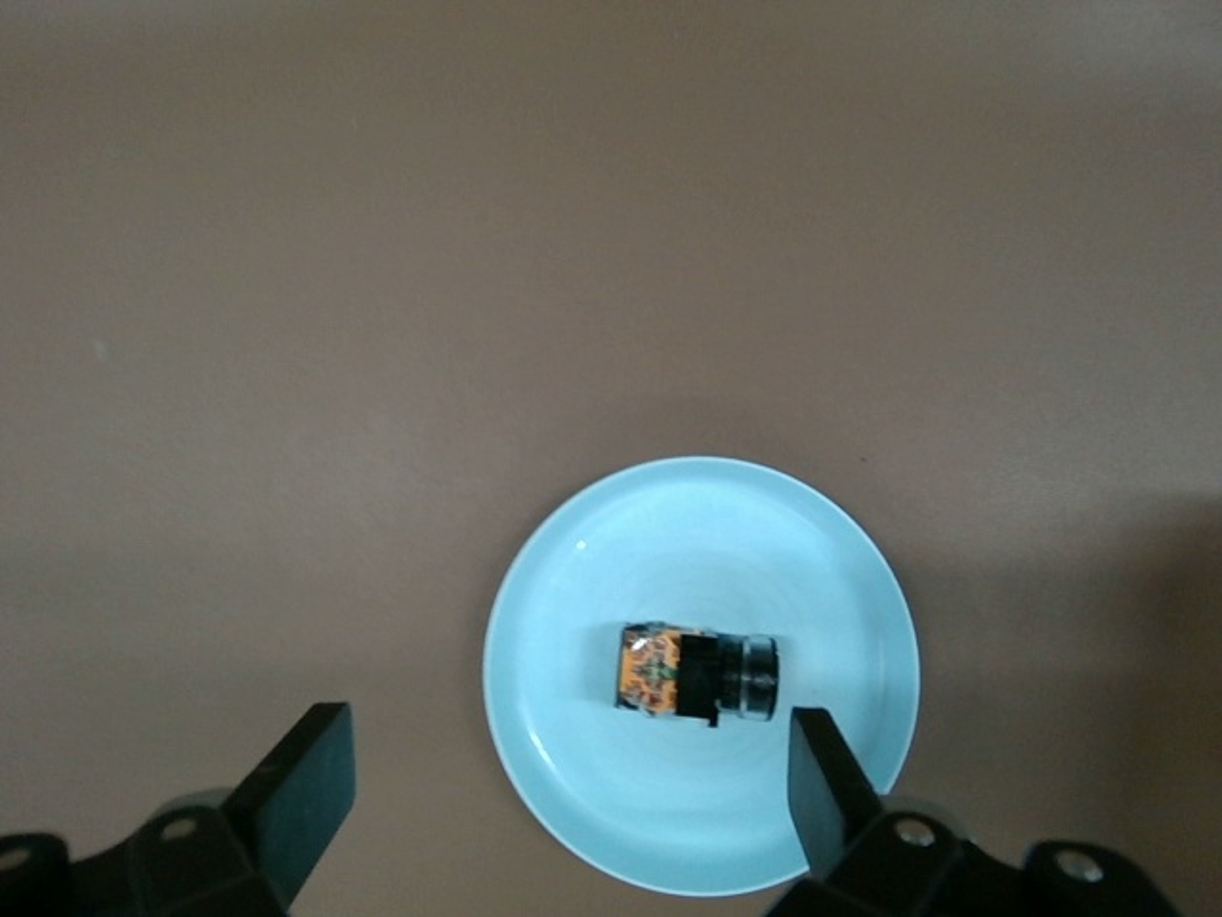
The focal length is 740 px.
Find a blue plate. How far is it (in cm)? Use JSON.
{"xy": [722, 545], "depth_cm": 33.4}
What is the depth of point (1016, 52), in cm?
35.3
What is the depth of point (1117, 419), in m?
0.338
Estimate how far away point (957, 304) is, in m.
0.345
